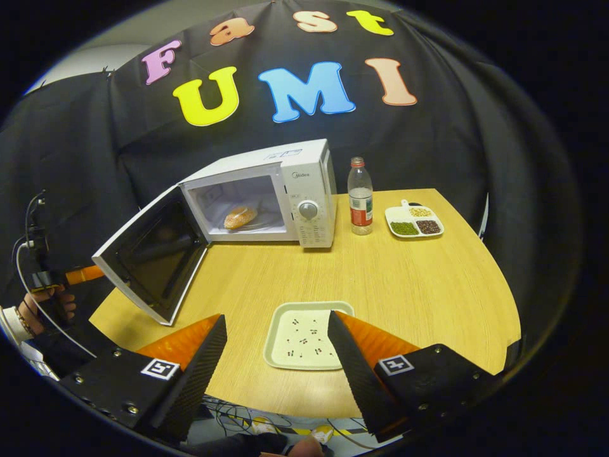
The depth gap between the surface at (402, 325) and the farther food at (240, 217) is 30.9 centimeters.
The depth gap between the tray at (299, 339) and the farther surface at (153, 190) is 54.0 centimeters.
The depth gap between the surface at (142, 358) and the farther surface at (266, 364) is 20.1 centimeters.
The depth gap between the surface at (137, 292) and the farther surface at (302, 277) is 16.3 centimeters.
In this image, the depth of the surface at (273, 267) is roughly 47.6 centimeters.
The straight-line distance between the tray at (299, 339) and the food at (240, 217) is 42.9 centimeters.
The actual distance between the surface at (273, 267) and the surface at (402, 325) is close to 32.5 centimeters.
